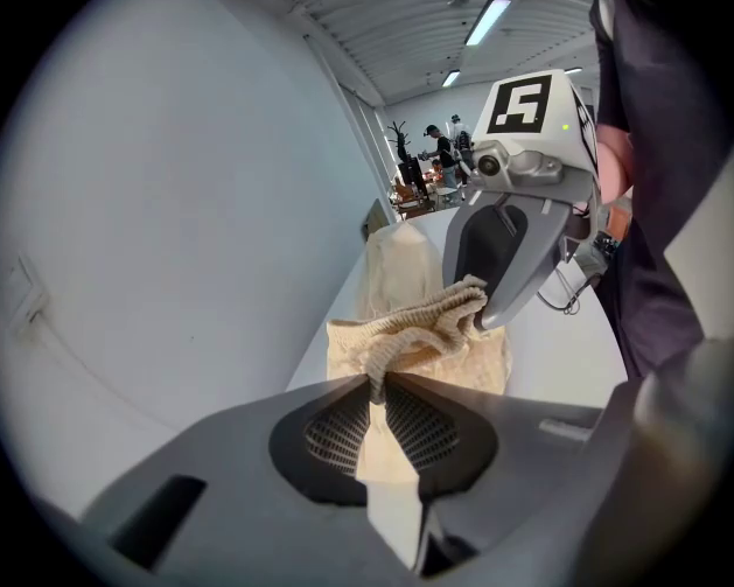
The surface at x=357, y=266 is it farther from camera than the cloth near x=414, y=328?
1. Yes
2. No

1

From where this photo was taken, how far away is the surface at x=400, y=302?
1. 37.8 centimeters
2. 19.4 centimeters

1

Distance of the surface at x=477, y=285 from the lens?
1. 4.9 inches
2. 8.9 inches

1

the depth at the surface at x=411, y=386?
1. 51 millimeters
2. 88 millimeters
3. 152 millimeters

2

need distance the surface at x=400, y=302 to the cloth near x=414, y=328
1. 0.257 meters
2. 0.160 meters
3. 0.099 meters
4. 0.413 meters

1

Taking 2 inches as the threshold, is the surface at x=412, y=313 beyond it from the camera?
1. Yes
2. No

1

